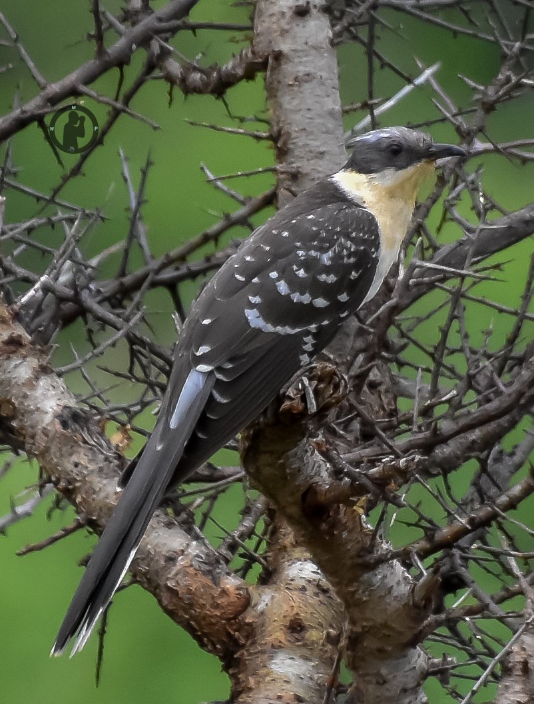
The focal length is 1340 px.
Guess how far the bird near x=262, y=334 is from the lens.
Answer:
Depth: 0.719m.
